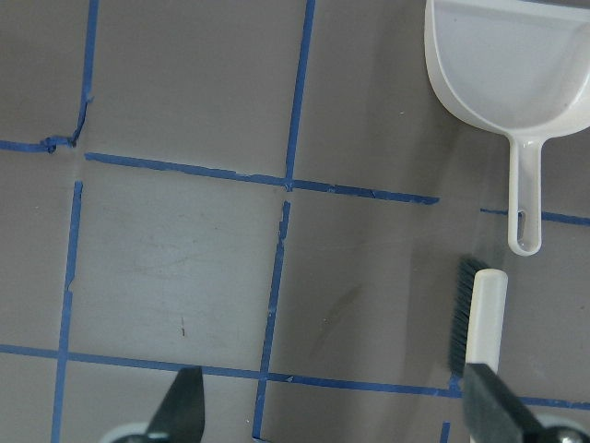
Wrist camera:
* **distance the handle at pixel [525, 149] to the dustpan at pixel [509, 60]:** 12.8 centimetres
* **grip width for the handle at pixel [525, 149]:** 3.3 centimetres
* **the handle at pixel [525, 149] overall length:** 12.5 centimetres
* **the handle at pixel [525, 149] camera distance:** 45.8 centimetres
